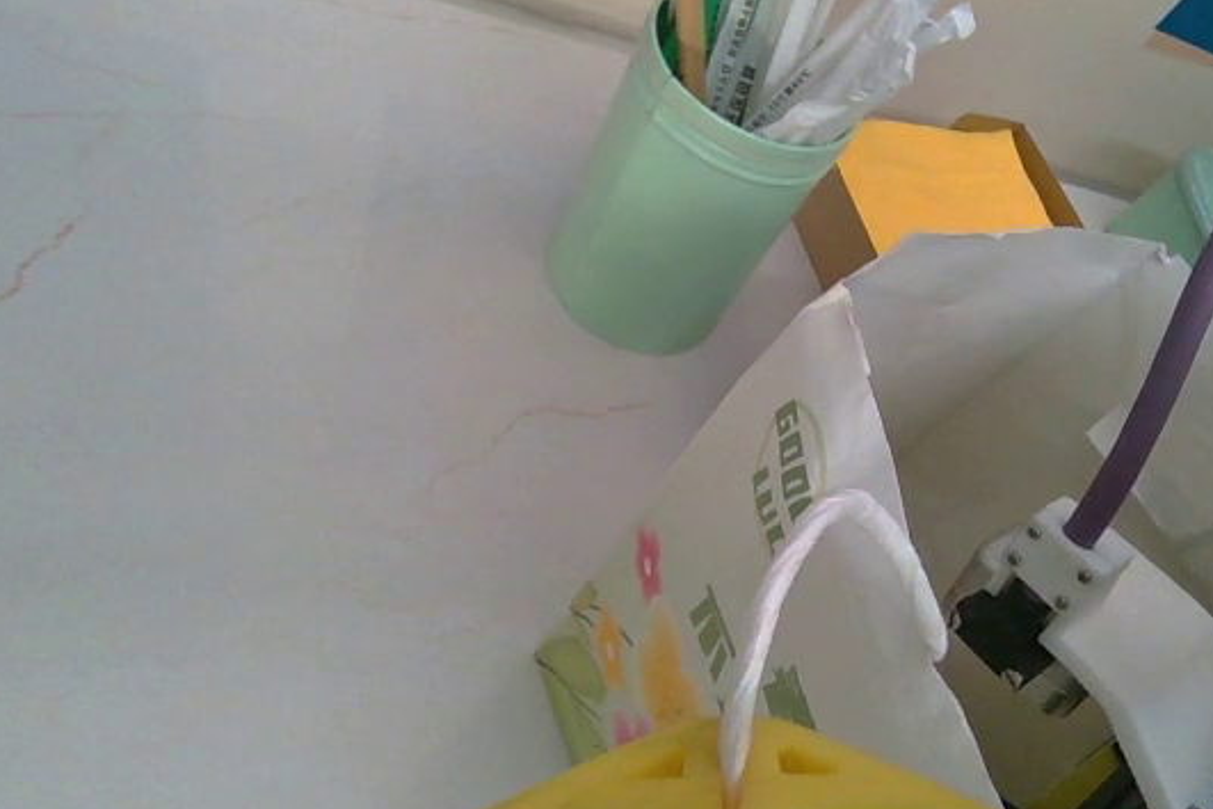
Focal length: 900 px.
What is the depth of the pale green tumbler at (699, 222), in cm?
42.5
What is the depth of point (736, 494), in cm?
18.9
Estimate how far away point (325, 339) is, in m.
0.410
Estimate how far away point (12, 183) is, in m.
0.384
